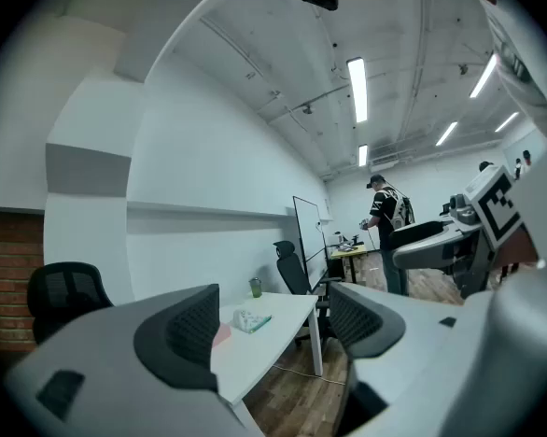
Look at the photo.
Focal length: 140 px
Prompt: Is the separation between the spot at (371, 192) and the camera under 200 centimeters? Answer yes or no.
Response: no

